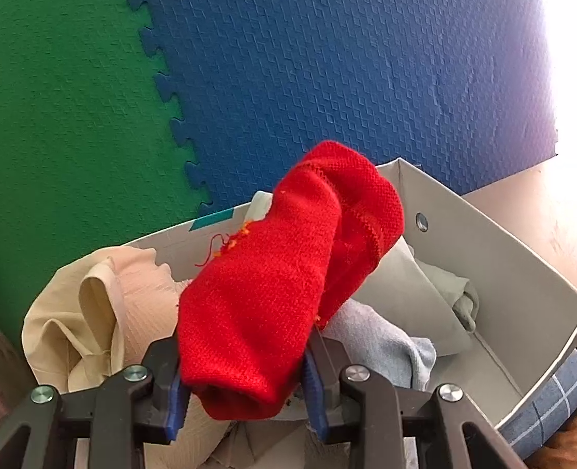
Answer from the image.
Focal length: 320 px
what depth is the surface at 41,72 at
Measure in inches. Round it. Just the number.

12

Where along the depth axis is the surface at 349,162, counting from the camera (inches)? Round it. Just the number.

4

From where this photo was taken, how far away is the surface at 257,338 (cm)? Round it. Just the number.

9

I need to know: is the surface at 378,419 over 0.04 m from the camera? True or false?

True.

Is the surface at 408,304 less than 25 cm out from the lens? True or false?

True.

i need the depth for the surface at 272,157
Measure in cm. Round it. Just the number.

50

